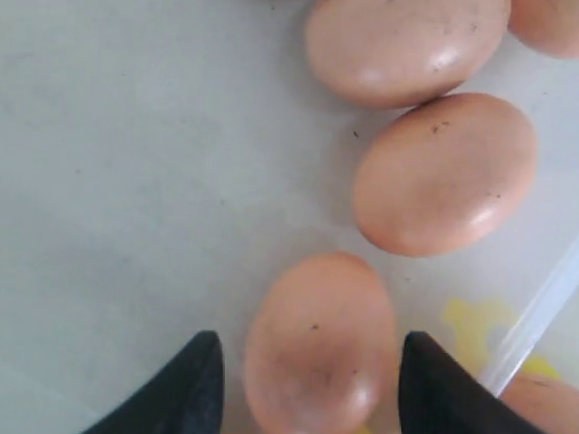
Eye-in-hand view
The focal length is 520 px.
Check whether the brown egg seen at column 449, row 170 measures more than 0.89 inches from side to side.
Yes
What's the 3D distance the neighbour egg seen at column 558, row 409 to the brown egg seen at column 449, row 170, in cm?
They're about 6.7 centimeters apart.
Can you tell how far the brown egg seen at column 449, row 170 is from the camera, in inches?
I'd estimate 5.1 inches.
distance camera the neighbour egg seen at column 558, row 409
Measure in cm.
Around 13.3 centimeters.
